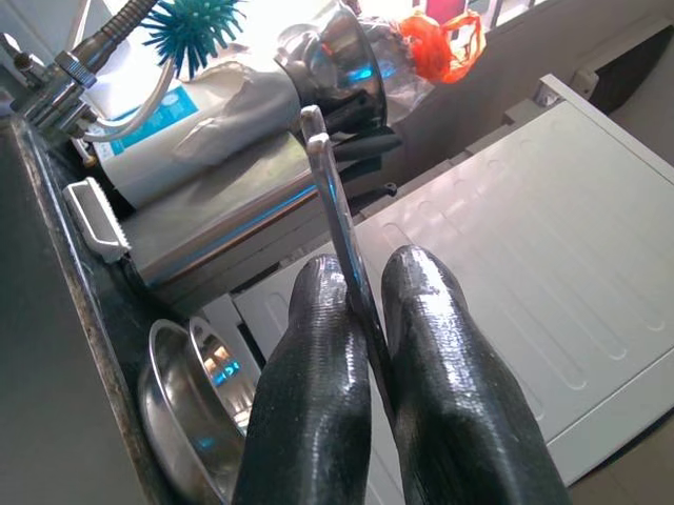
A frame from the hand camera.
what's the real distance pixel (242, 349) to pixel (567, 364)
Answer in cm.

52.6 centimetres

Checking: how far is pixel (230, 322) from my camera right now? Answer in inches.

26.6 inches

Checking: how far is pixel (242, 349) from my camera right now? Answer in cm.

65.9 centimetres

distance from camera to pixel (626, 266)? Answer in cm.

76.7 centimetres

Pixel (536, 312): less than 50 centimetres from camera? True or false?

false

